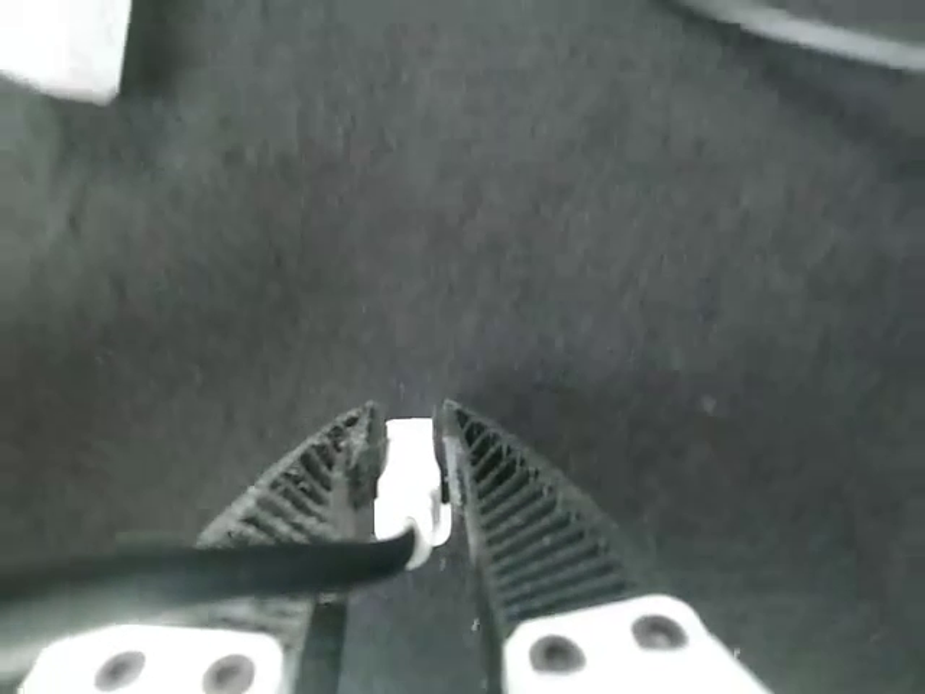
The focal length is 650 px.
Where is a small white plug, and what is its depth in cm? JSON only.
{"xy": [411, 485], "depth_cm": 11.8}
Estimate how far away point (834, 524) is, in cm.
15.4
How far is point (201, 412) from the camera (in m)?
0.159
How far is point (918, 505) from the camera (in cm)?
15.2
